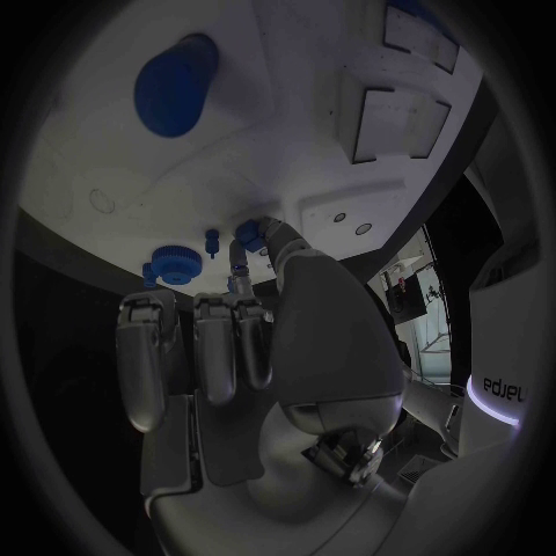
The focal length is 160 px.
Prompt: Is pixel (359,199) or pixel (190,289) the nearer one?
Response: pixel (359,199)

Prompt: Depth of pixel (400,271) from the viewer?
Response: ~126 cm

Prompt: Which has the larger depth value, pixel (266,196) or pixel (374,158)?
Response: pixel (266,196)

